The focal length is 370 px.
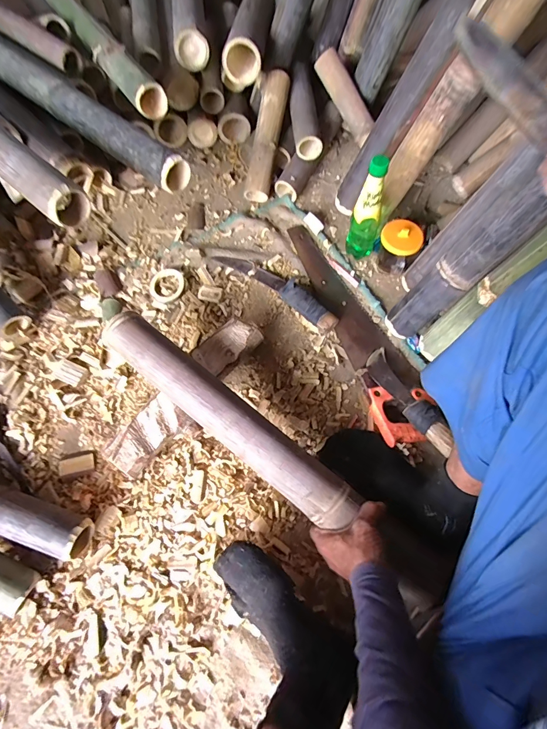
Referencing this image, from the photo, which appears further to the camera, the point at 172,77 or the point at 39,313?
the point at 172,77

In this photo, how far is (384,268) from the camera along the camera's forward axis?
30.17 inches

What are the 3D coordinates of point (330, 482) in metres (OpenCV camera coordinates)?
(0.082, 0.169, 0.536)

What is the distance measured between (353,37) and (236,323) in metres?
0.726

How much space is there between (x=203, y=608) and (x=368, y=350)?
20.03 inches

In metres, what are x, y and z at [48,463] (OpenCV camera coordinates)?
(-0.376, 0.165, 0.623)

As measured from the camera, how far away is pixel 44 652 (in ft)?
1.727

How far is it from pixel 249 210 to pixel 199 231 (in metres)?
0.126

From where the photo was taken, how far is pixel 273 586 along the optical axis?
0.499 meters

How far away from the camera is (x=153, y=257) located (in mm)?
789

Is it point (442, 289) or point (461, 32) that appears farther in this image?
point (442, 289)

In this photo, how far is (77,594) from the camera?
0.554 m

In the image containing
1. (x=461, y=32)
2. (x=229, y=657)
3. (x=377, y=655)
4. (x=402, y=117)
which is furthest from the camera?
(x=402, y=117)

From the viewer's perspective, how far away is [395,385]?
0.655 metres

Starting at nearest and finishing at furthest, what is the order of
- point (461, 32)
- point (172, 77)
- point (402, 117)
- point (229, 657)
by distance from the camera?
point (461, 32) → point (229, 657) → point (402, 117) → point (172, 77)

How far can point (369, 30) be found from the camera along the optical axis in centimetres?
81.2

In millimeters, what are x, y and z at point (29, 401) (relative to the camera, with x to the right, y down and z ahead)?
(-431, 66, 658)

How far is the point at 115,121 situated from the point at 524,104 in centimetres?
61.4

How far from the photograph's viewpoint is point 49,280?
762mm

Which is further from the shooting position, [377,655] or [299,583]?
[299,583]

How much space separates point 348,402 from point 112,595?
1.578ft

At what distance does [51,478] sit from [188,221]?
1.880 ft

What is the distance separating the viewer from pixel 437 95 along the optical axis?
59.8 cm
